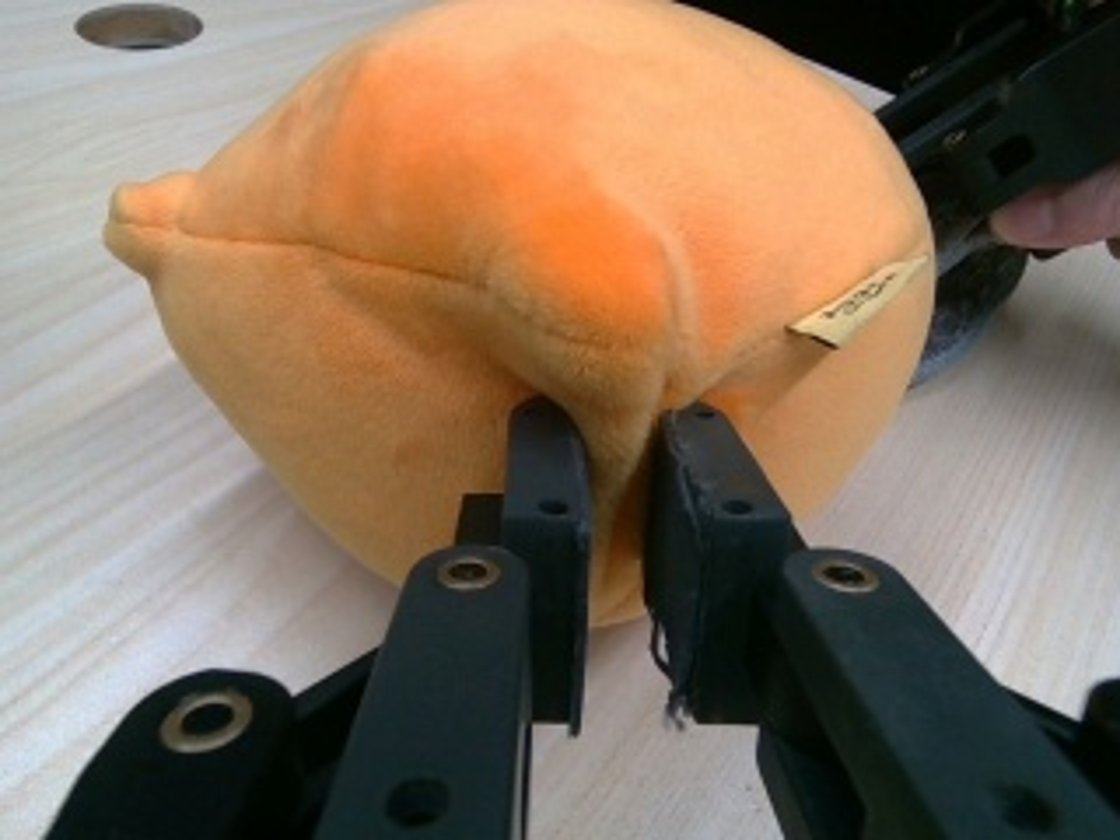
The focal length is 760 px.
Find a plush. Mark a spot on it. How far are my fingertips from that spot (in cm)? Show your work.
Where the fingertips would meet: pixel (611, 470), depth ≈ 11.4 cm
Plush: pixel (568, 201), depth ≈ 8.9 cm
Ahead = object depth − fingertip depth = 8.9 − 11.4 = -2.5 cm
Right of the fingertips ≈ -0.7 cm
Down from the fingertips ≈ -3.3 cm
Distance = √(ahead² + right² + down²) = √((-2.5)² + (-0.7)² + (-3.3)²) = 4.2 cm
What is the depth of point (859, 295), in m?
0.11
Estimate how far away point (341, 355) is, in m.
0.10
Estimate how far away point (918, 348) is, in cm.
13.8
